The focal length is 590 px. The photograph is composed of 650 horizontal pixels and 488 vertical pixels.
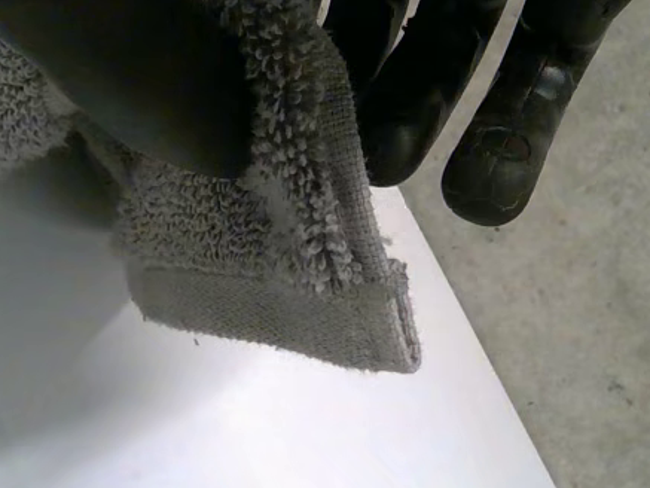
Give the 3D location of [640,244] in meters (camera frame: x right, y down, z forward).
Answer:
(0.314, 0.000, 0.592)

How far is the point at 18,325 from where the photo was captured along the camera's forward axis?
0.696ft

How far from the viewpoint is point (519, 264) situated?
25.41 inches

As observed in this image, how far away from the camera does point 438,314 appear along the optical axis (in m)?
0.601

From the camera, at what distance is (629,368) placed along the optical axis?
609 mm

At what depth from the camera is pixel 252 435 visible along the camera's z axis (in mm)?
282

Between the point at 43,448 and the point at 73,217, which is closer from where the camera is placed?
the point at 43,448

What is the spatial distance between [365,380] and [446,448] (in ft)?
0.357

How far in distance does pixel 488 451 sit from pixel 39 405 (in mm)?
431

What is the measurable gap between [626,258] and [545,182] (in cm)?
11.0

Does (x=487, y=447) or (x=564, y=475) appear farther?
(x=564, y=475)

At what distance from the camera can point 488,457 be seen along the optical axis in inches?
20.77

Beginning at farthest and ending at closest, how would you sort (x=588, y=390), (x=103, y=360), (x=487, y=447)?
(x=588, y=390), (x=487, y=447), (x=103, y=360)

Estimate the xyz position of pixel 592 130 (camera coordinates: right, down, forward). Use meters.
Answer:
(0.272, -0.116, 0.600)

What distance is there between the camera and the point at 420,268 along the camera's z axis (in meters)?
0.622

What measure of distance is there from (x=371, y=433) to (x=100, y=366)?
0.655ft

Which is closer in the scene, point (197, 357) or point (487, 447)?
point (197, 357)

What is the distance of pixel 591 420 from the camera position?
24.83 inches

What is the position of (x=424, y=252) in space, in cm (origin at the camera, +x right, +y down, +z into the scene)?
(11.1, 0.9, 66.1)

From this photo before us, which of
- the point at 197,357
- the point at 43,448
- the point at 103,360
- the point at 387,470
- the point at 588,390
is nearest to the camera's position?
the point at 43,448

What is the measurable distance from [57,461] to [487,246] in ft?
1.765

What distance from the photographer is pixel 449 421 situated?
1.624 feet

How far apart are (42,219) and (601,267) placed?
54.6 centimetres
